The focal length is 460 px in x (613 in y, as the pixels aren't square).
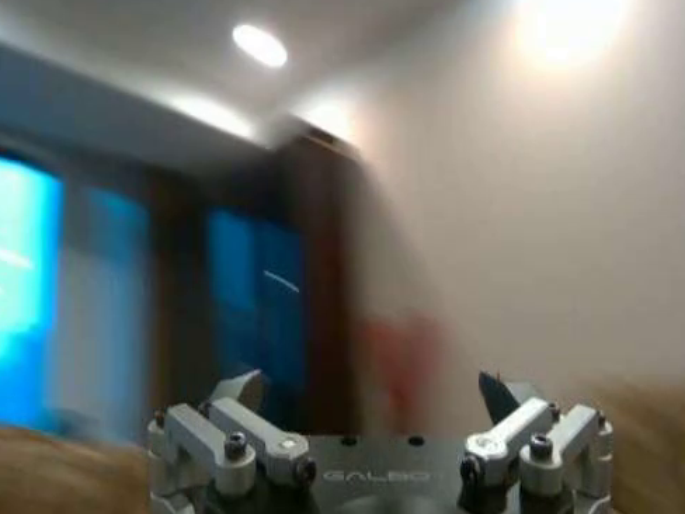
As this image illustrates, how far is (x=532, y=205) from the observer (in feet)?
5.94

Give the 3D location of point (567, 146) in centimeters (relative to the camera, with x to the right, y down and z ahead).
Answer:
(87.1, -32.1, 173.6)

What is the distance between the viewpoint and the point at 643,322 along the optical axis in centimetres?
154.8

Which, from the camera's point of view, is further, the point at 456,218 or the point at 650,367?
the point at 456,218

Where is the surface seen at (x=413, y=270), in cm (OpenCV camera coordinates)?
(33.1, 4.5, 214.1)

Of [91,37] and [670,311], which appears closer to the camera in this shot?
[670,311]

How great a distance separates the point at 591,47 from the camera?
168.7 centimetres

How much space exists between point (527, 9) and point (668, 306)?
102.2 cm

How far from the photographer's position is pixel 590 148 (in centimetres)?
168.3

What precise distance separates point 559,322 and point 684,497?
0.74 meters

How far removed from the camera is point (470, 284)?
1.96m

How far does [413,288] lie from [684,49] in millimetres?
1222

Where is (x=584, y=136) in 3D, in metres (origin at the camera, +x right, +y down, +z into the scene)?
(0.918, -0.343, 1.698)

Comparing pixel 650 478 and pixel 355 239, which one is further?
pixel 355 239

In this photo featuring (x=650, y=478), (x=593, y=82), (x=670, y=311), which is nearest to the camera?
(x=650, y=478)

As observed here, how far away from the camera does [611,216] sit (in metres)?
1.63

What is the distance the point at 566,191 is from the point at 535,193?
0.381ft

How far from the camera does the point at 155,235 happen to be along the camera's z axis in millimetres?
3172

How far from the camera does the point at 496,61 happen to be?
1.93 metres

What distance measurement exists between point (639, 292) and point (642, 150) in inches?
14.71

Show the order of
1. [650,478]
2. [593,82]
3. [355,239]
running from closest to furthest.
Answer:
[650,478] < [593,82] < [355,239]

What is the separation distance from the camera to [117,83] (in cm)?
221.7

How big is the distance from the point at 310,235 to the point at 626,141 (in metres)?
1.32
